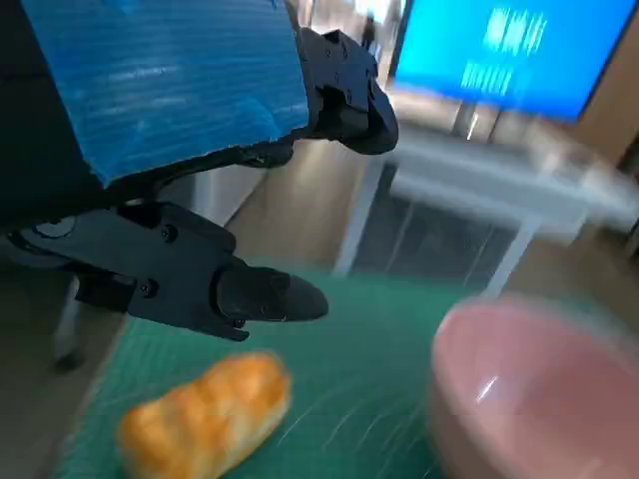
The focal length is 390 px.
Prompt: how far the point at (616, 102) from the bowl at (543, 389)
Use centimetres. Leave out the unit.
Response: 335.8

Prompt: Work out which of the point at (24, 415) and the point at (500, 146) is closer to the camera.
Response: point at (24, 415)

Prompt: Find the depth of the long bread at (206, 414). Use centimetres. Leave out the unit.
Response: 22.8

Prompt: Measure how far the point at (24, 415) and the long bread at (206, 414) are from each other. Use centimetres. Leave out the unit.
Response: 86.7

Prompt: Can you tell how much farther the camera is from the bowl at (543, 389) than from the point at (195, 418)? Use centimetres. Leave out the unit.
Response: 9.7

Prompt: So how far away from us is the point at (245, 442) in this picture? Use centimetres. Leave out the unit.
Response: 23.8

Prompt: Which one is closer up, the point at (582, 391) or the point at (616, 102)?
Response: point at (582, 391)

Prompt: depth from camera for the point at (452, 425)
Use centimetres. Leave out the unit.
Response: 22.6

